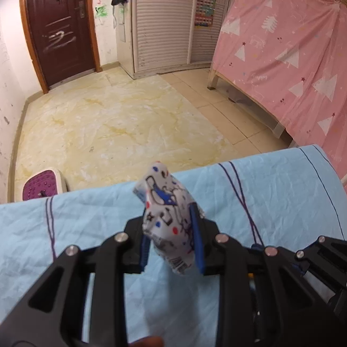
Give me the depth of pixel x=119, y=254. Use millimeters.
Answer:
68 mm
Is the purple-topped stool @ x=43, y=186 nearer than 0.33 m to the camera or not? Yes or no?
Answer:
No
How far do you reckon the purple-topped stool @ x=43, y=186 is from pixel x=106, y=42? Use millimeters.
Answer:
1963 mm
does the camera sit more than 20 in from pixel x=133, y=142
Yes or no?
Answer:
Yes
